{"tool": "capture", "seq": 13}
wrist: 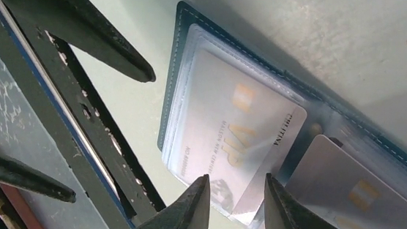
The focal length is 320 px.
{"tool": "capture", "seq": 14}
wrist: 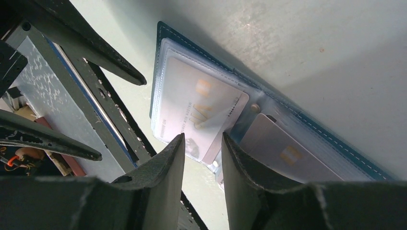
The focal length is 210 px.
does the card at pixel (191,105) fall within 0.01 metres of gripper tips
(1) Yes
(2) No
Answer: 2
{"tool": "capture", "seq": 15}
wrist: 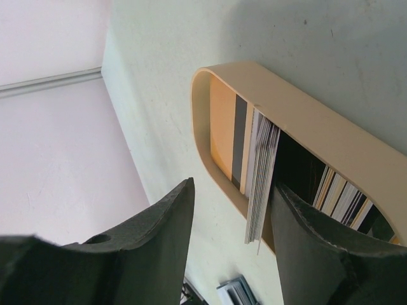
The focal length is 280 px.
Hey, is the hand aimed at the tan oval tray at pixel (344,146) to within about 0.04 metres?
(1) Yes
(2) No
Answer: 2
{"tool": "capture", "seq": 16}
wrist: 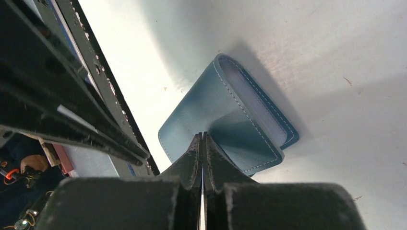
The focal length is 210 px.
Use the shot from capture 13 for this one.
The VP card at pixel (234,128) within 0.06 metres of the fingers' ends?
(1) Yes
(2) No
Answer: 1
